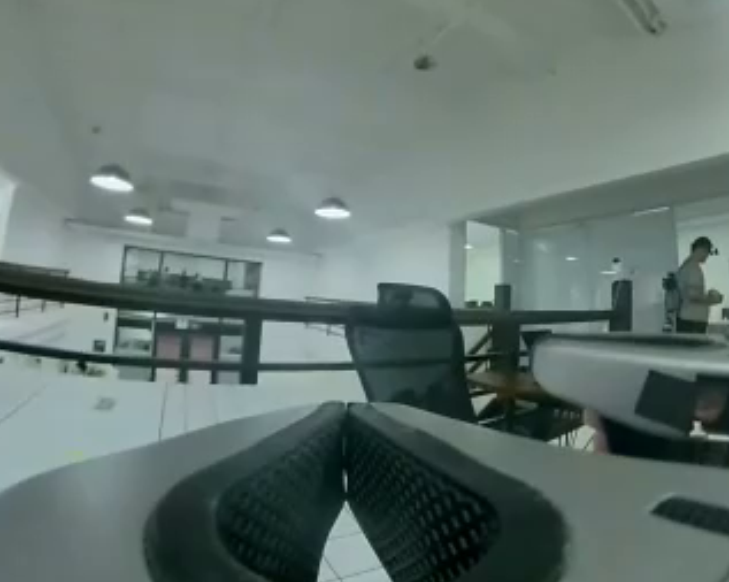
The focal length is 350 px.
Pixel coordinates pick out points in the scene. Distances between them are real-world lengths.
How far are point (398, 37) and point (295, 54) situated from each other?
3.520 ft

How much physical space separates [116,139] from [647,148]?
6484 mm

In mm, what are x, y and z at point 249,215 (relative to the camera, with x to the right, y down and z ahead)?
(-1965, -1268, 5608)

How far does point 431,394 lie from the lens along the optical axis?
4.049ft

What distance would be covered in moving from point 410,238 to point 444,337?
3.961 metres

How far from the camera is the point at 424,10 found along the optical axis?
2430mm

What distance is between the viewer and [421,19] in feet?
8.356

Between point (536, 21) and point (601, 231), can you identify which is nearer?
point (536, 21)

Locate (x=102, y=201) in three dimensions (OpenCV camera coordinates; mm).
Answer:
(-4509, -1406, 4897)

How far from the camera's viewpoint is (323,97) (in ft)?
12.089

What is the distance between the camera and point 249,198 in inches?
216.73

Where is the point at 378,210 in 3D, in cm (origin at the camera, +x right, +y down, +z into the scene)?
(23.7, -132.5, 561.2)

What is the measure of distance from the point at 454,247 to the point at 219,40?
380.3 cm

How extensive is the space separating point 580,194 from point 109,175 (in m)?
5.346

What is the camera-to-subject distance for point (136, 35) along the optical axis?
2400mm

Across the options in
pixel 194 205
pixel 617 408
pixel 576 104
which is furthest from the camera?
pixel 194 205

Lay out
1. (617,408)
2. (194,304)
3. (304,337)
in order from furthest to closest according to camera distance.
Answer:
(304,337), (194,304), (617,408)

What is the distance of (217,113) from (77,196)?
3.355 meters

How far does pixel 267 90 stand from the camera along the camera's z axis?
11.447 ft

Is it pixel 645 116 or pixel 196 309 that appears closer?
pixel 196 309

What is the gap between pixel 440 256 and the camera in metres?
4.784

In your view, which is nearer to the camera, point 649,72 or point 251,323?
point 251,323

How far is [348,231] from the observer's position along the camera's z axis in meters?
6.042
